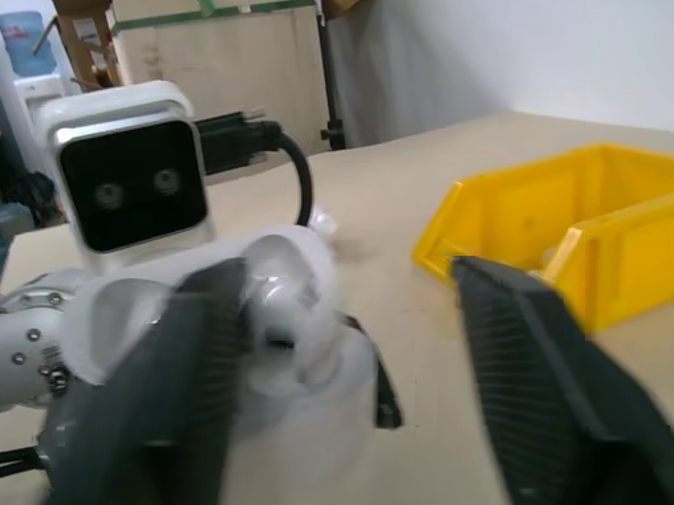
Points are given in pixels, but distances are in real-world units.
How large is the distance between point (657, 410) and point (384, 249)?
1.412 ft

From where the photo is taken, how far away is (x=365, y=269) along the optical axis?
0.462 m

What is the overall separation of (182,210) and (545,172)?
34.2 cm

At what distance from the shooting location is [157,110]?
0.540 ft

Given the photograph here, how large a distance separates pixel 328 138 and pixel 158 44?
1.191 feet

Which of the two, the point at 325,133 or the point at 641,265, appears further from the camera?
the point at 325,133

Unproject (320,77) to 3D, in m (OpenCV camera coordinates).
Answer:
(-0.033, -0.346, 1.021)

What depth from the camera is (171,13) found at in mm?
882

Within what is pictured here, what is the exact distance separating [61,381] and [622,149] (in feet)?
1.446

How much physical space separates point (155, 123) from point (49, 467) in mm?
146

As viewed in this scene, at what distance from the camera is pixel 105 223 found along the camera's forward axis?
0.162 m

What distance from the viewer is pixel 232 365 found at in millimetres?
82

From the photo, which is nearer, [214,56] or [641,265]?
[641,265]

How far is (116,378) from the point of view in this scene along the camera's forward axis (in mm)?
69

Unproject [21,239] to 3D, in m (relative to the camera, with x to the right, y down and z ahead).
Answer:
(-0.417, -0.017, 0.675)

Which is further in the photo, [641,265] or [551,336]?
[641,265]

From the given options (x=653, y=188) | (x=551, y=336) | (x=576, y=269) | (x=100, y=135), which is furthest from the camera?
(x=653, y=188)

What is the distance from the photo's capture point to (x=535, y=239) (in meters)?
0.436

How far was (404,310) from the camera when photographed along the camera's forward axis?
1.282 ft

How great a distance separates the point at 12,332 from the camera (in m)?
0.229

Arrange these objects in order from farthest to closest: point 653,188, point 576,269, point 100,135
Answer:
point 653,188 > point 576,269 > point 100,135

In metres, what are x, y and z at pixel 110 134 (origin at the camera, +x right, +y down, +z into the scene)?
(-0.068, -0.035, 0.154)

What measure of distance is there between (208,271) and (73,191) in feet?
0.285
